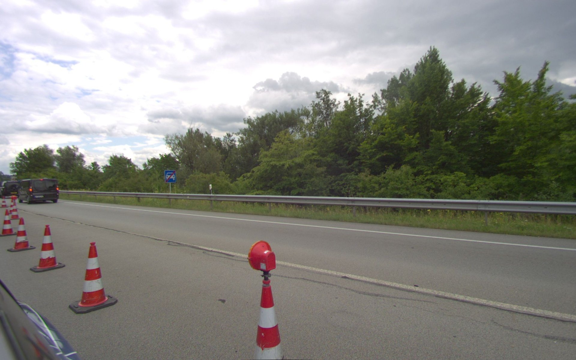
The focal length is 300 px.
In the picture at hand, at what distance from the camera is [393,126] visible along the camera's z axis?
15044 millimetres

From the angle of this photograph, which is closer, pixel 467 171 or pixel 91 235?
pixel 91 235

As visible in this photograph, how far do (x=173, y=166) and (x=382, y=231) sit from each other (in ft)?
146

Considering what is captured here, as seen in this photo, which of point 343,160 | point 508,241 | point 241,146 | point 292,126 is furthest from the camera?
point 292,126

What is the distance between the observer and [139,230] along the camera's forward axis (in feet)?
31.1

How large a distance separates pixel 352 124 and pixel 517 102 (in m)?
7.98

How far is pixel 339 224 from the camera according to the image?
978 cm

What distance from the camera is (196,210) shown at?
1558 centimetres

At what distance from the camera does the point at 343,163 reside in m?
18.4

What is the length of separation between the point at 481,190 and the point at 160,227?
13071mm

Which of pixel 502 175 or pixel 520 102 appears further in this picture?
pixel 502 175

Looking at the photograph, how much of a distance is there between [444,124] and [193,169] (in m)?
38.9

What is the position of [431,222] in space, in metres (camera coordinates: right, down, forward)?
(4.98, 1.42, 10.09)

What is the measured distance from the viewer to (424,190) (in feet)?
43.6

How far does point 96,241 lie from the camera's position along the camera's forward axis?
789cm

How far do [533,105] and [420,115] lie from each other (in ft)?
15.4

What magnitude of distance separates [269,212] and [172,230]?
4.59m

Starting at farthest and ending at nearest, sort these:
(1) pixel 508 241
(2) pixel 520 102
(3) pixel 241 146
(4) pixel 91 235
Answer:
1. (3) pixel 241 146
2. (2) pixel 520 102
3. (4) pixel 91 235
4. (1) pixel 508 241

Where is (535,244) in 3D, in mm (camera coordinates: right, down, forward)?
(5253, 1337, 6243)

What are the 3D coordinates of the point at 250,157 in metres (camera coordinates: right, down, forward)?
(-6.85, -4.47, 62.64)

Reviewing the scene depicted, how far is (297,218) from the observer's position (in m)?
11.6

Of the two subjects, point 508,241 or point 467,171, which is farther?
point 467,171

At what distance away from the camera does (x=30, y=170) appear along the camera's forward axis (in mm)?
66505
